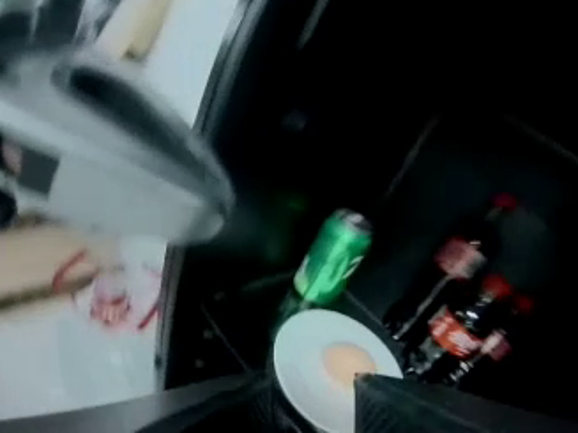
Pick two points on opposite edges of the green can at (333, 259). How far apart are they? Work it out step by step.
True size ~ 6.3 cm
Edge pixels: (310, 245), (353, 272)
Apparent size = sqrt((353 - 310)**2 + (272 - 245)**2) = 51 px
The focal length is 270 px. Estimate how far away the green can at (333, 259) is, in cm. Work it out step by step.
Distance = focal length * true size / apparent size = 270 * 6.3 / 51 = 33.4 cm
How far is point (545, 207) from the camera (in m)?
0.295
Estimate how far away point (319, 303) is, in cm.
34.0
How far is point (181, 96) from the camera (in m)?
0.987
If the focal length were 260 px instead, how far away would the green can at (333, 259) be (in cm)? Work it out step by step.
Distance = focal length * true size / apparent size = 260 * 6.3 / 51 = 32.1 cm
